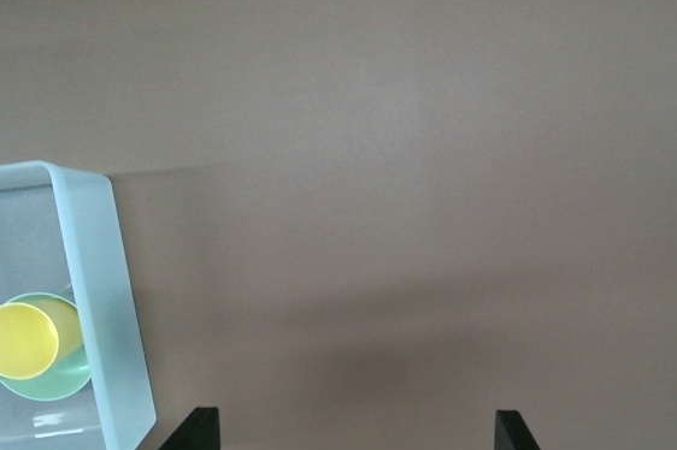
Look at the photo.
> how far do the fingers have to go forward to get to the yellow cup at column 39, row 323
About 29.0 cm along the axis.
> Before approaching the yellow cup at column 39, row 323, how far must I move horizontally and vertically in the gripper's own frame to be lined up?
Shift 33.7 cm left and 4.5 cm down.
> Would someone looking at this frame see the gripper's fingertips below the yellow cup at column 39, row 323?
Yes.
